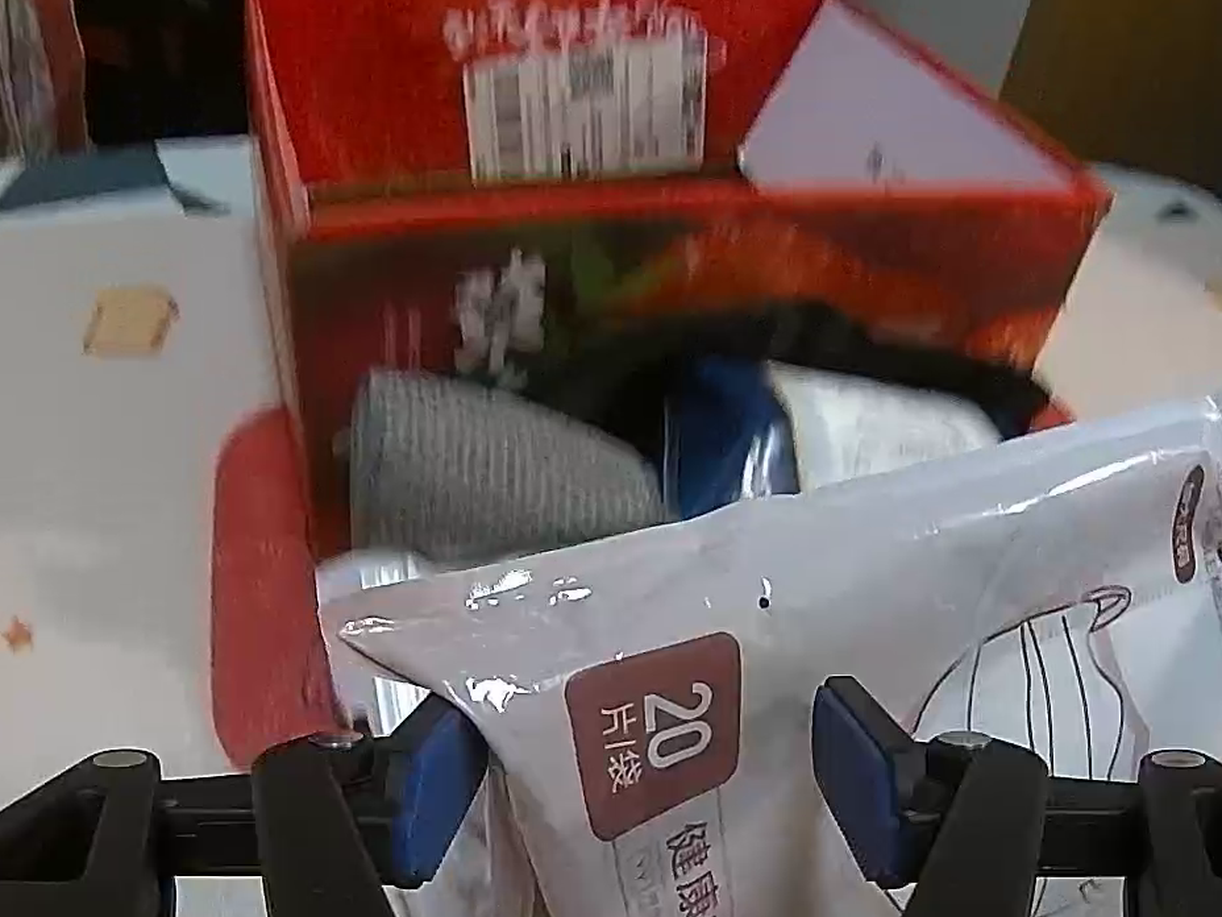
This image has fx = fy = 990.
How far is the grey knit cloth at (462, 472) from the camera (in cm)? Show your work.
Real span: about 8.7 cm
Edges: (347, 452), (663, 508)
Span in the image = sqrt((663 - 347)^2 + (508 - 452)^2) = 321 px
Distance from the camera = focal length * real span / span in the image = 990 * 8.7 / 321 = 26.8 cm
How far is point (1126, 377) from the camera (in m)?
0.47
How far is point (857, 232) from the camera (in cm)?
30.5
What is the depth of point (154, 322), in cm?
38.7
